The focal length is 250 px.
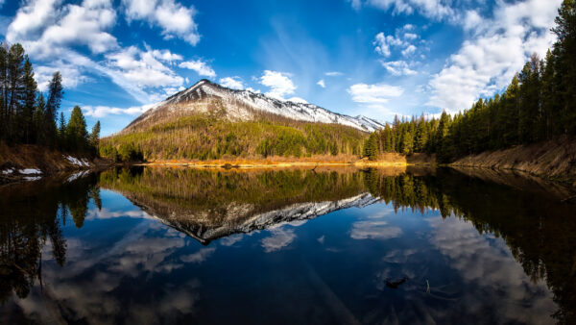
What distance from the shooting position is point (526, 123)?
39438 mm

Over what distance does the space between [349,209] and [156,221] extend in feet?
34.7

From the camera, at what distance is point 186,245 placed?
8.68 meters

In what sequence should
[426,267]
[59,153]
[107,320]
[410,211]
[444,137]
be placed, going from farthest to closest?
[444,137]
[59,153]
[410,211]
[426,267]
[107,320]

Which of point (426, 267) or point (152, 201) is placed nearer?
point (426, 267)

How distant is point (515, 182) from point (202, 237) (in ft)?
90.2

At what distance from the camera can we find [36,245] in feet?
25.9

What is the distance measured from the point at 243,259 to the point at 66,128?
79007 mm

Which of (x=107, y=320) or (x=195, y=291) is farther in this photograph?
(x=195, y=291)

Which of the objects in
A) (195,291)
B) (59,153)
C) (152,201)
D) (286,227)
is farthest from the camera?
(59,153)

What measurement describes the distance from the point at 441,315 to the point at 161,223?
455 inches

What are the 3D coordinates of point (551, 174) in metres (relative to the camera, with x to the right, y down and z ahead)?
(26.21, 1.19, 24.86)

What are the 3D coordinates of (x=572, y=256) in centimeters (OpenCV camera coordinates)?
(726, 239, 638)

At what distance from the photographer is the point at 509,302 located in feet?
16.0

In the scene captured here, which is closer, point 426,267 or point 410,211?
point 426,267

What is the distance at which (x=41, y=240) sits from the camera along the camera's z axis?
8422mm

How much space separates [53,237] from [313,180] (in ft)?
89.5

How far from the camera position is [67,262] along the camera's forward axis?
6.98 m

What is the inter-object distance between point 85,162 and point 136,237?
237 ft

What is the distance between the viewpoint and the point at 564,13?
2512 centimetres

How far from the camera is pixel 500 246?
302 inches

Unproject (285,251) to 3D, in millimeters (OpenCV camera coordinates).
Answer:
(-79, 2917, 8211)

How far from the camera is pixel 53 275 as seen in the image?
6125 mm
